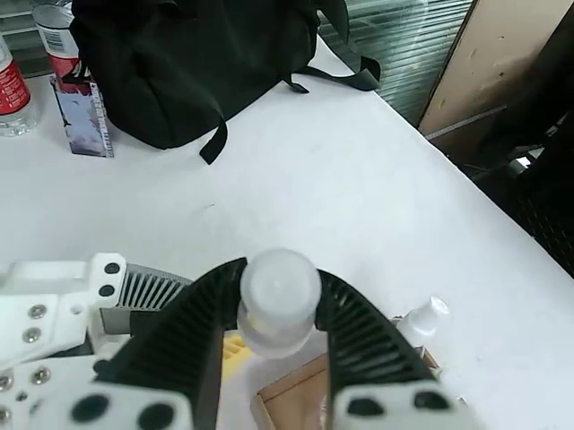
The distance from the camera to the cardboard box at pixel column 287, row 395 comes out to thirty-seven centimetres.
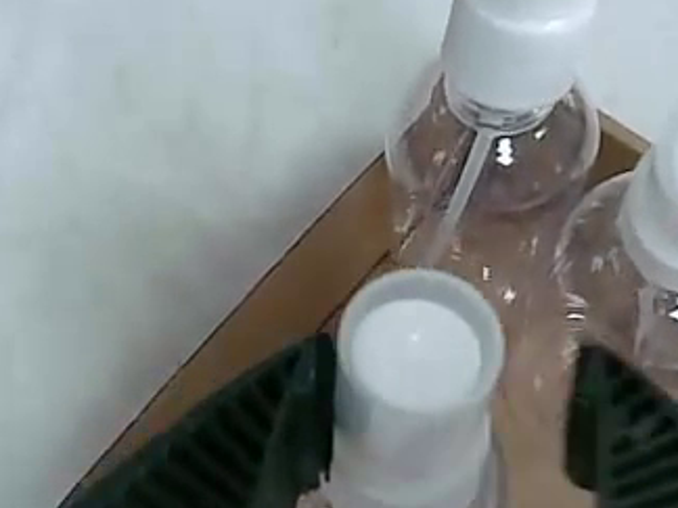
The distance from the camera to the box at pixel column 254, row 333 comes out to twenty-three centimetres.
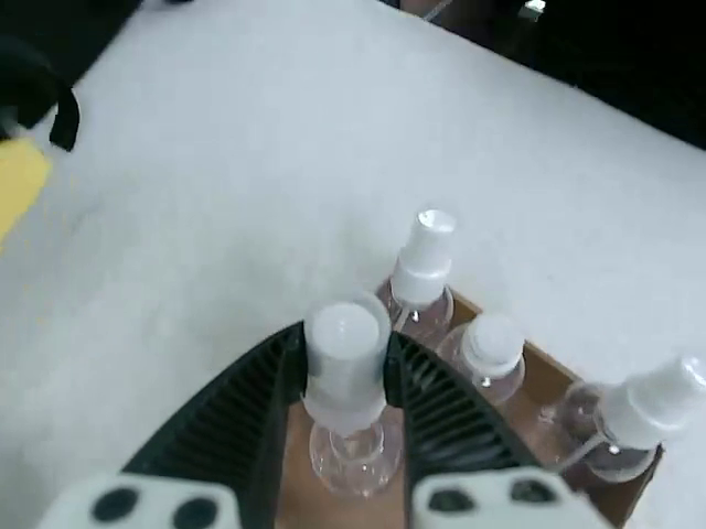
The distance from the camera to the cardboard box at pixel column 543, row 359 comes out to twenty-six centimetres.
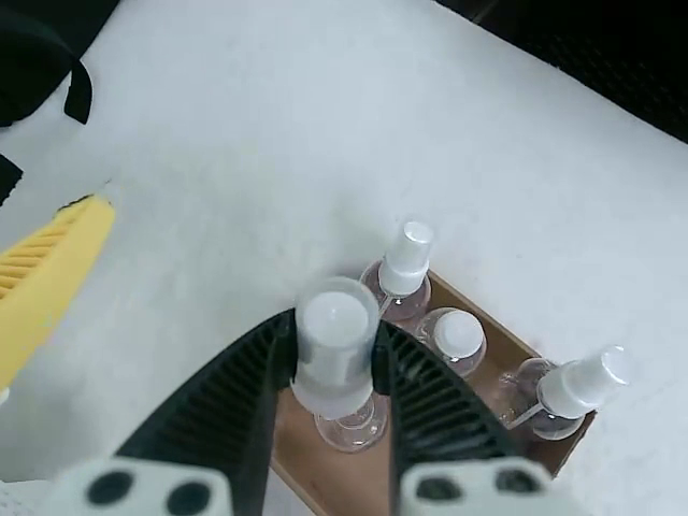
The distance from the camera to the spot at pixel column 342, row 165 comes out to forty-one centimetres.
